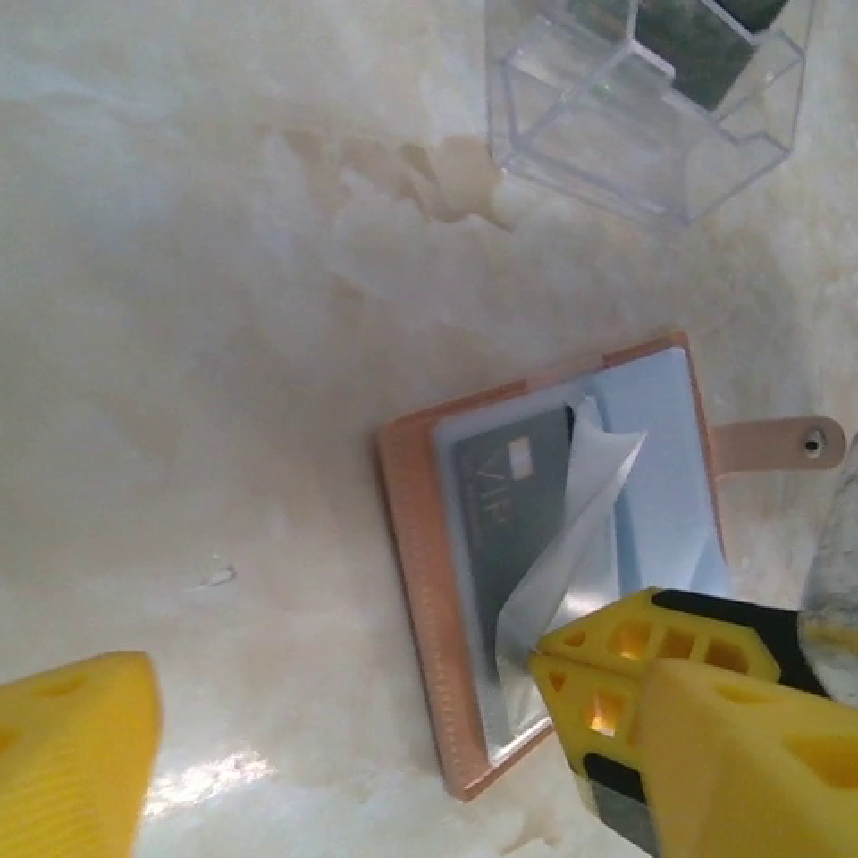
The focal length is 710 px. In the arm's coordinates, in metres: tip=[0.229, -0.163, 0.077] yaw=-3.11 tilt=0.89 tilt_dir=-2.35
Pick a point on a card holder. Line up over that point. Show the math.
Card holder: at (422, 590)
Going straight down, the gripper lands at: (185, 629)
Gap right in the image ≈ 0.062 m
Gap up in the image ≈ 0.004 m
Image right, in the arm's axes = (cos(yaw), sin(yaw)) = (cos(-3.11), sin(-3.11)) = (-1.000, -0.032)
Image up, in the arm's axes = (-sin(yaw), cos(yaw)) = (0.032, -1.000)
Move = gap right · image right + gap up · image up = 0.062 · (-1.000, -0.032) + 0.004 · (0.032, -1.000) = (-0.062, -0.006) m
New position = tip + move = (0.229, -0.163) + (-0.062, -0.006) = (0.167, -0.169) m
Length of the move = √((-0.062)² + (-0.006)²) = 0.062 m
Lined up to begin with (within 0.02 m)? 0.062 ≥ 0.02, so no
